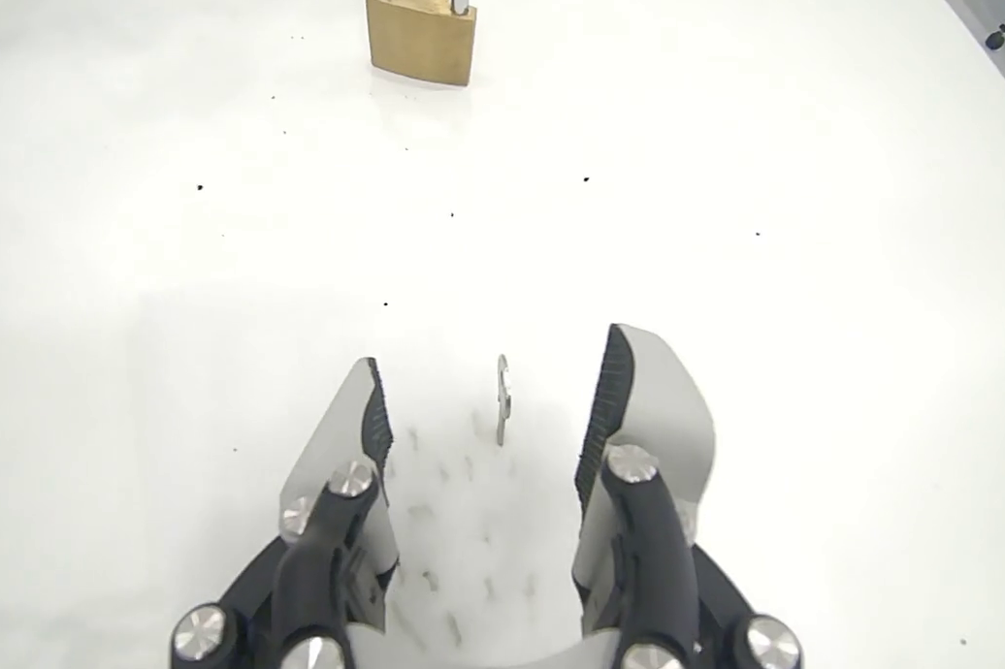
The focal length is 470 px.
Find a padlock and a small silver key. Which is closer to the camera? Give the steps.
Padlock: at (420, 37), depth ≈ 19.2 cm
Small silver key: at (503, 400), depth ≈ 15.9 cm
Depths: 15.9 < 19.2
Closer: small silver key
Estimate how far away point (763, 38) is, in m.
0.244
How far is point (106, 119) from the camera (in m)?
0.188
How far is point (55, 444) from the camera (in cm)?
14.4
